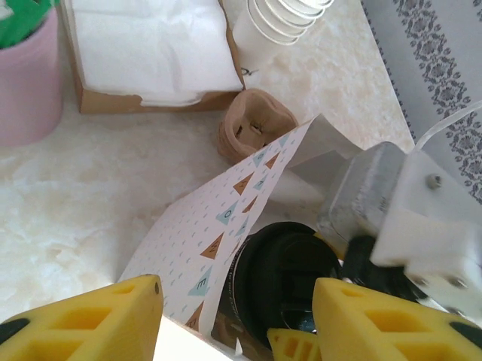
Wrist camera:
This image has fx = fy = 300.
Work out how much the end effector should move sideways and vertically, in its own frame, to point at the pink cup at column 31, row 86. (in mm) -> Left by 168 mm, then up by 38 mm.
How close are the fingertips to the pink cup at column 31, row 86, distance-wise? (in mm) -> Roughly 247 mm.
